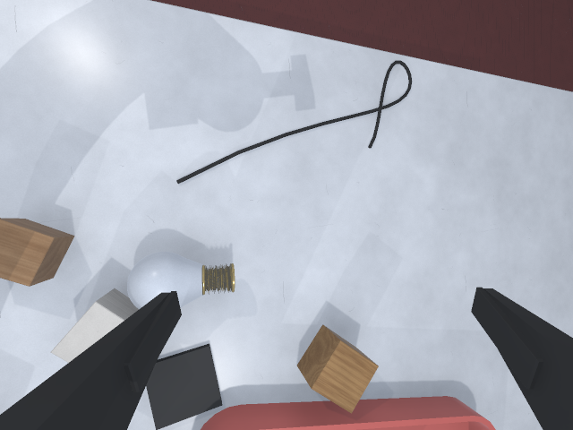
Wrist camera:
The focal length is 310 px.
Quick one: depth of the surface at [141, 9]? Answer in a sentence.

I'd estimate 28.7 cm.

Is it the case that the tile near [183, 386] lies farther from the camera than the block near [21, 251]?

yes

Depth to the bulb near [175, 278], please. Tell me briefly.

Approximately 24.4 cm.

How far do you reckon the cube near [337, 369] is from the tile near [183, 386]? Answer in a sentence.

That's roughly 13.7 cm.

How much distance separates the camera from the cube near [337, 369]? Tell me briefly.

Somewhere near 27.3 cm.

